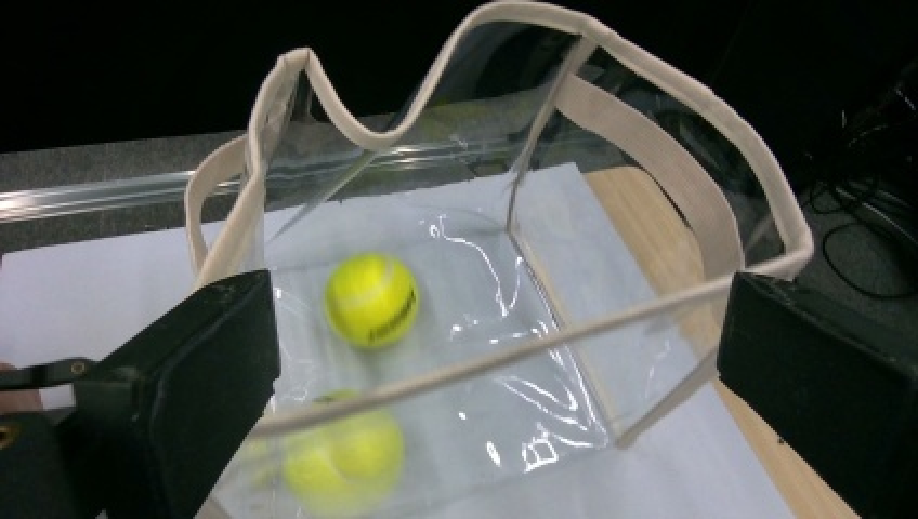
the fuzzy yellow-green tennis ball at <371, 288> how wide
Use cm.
Looks like 6.5 centimetres.
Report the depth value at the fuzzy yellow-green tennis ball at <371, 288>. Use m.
About 0.322 metres from the camera.
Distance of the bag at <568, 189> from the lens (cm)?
About 47.4 centimetres from the camera.
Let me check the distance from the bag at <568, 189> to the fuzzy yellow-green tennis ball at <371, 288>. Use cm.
I get 24.6 centimetres.
